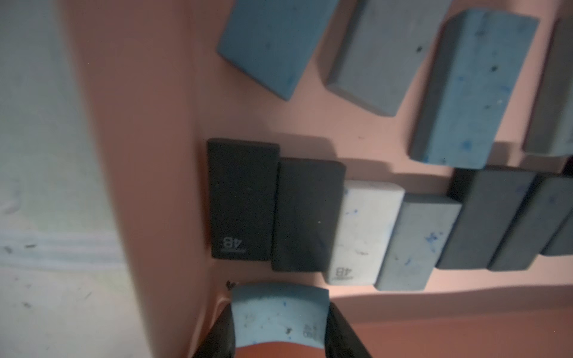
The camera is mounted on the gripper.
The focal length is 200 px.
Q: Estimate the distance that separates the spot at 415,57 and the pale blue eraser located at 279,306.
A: about 10.2 cm
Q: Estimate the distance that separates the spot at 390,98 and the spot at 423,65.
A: about 1.9 cm
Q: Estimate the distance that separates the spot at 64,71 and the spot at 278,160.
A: about 7.2 cm
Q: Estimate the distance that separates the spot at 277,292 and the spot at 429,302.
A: about 9.2 cm
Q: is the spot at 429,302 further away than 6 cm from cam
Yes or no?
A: yes
